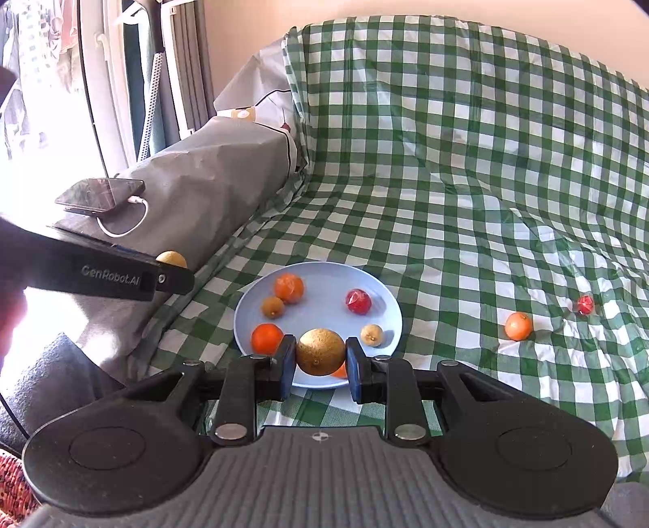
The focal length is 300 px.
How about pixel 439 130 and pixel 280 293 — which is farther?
pixel 439 130

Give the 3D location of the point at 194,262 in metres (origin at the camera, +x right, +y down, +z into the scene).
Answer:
(-0.183, -0.015, 0.411)

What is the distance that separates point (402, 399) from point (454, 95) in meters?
0.676

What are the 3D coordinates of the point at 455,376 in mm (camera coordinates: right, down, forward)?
(40, 31, 81)

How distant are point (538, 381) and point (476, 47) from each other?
2.154ft

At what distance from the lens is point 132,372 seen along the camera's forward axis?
0.972 feet

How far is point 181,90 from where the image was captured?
70.1 cm

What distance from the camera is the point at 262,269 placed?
0.456m

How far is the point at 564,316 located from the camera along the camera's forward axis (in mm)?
349

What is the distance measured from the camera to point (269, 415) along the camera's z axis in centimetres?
27.8

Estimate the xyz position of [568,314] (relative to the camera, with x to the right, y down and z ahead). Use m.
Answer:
(0.381, 0.066, 0.352)

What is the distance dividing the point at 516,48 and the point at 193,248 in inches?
30.39

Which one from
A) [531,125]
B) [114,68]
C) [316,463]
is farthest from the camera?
[114,68]

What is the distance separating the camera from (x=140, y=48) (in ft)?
1.986

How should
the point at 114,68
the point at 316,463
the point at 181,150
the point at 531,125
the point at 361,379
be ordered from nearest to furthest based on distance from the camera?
the point at 316,463
the point at 361,379
the point at 181,150
the point at 531,125
the point at 114,68

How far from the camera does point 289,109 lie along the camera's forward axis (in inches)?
25.18

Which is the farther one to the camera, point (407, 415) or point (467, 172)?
point (467, 172)

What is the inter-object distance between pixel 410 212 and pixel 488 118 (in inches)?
11.34

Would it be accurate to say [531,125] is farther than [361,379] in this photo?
Yes

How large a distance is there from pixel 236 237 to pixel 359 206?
0.251m

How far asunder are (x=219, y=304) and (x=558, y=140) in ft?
2.466

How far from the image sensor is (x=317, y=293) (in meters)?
0.404

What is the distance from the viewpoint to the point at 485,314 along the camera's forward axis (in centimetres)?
37.2
